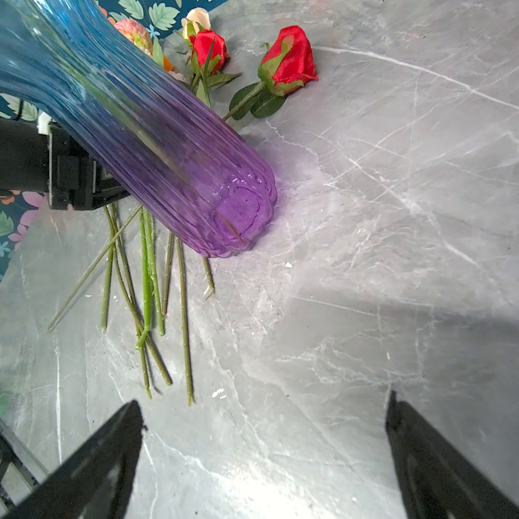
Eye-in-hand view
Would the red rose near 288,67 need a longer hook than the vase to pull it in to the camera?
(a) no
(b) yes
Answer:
b
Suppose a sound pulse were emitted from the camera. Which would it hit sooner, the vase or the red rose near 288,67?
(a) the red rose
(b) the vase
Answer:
b
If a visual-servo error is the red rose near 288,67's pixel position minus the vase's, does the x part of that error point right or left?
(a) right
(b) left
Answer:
a
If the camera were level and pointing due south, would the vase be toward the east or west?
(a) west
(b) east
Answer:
b
